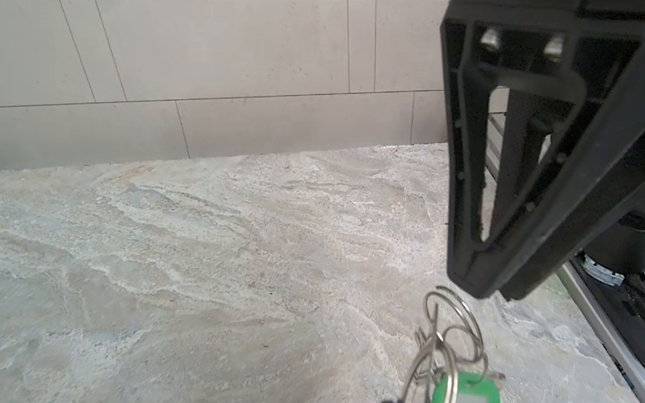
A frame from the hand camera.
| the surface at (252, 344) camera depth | 35.7 centimetres |
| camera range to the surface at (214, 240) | 45.5 centimetres |
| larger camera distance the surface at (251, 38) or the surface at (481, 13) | the surface at (251, 38) |
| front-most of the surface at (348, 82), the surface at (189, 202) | the surface at (189, 202) |
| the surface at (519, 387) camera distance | 30.3 centimetres |
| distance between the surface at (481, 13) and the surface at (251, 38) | 49.4 centimetres |
